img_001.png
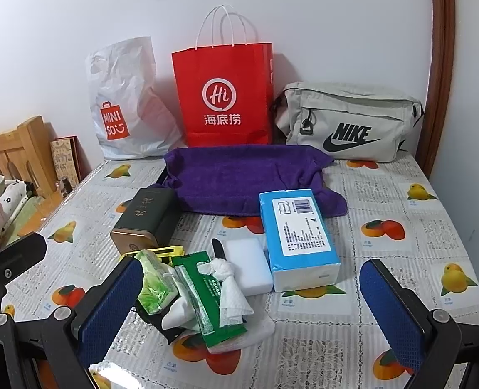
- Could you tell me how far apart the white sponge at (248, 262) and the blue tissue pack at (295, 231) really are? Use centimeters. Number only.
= 7.8
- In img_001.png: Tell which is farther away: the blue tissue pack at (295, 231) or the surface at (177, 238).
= surface at (177, 238)
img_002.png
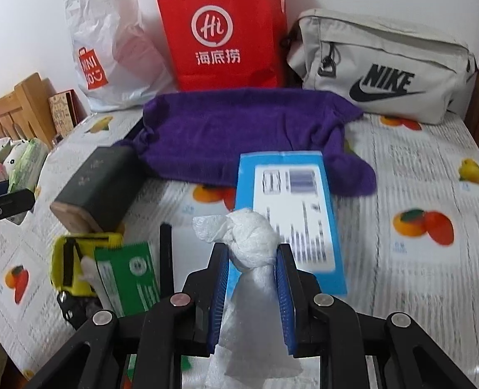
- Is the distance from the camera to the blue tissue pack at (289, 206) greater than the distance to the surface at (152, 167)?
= Nope.
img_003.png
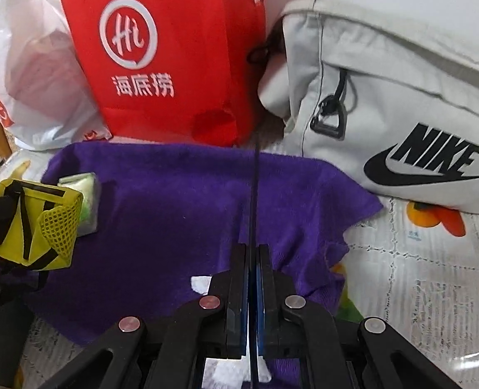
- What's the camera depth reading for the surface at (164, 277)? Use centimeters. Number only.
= 20.7
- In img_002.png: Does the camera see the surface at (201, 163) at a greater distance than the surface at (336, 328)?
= Yep.
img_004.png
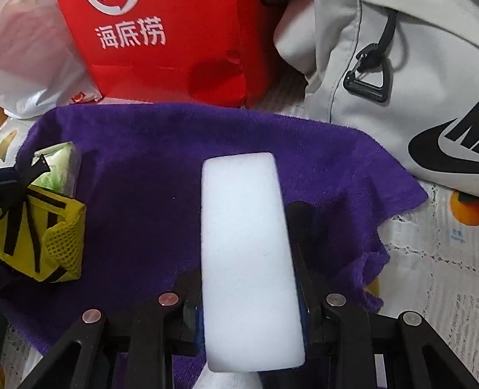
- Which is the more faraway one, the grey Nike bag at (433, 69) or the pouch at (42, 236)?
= pouch
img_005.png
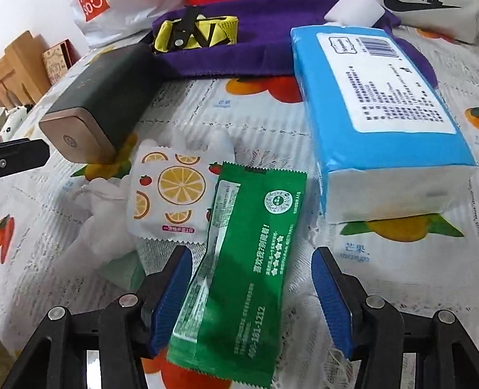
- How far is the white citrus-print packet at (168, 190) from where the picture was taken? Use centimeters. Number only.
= 14.7
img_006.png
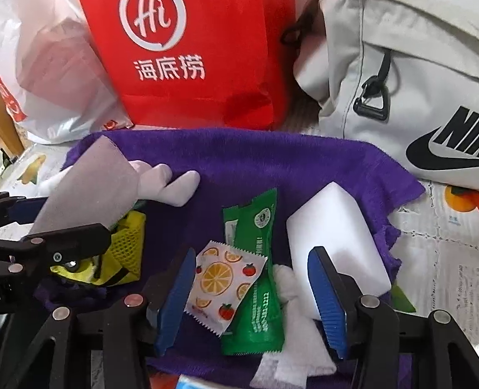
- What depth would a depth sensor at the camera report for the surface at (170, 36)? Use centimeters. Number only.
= 21.1
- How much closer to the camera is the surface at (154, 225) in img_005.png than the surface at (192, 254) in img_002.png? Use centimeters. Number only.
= 12.5
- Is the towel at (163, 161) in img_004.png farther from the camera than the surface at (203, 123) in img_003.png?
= Nope.
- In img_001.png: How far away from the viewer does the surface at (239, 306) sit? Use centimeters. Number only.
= 28.0
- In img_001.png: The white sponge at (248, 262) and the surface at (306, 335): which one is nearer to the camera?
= surface at (306, 335)
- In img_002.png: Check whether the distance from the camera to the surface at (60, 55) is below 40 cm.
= Nope.
